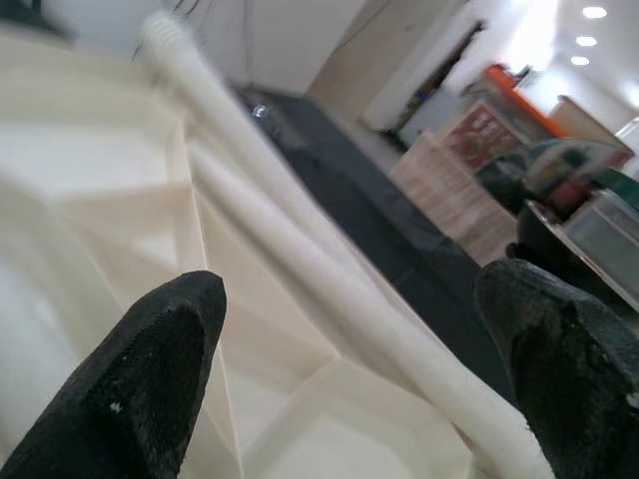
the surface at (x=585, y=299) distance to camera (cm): 7.3
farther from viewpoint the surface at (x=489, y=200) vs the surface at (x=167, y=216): surface at (x=489, y=200)
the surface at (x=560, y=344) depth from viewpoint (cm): 7.0
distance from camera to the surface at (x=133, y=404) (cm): 6.2
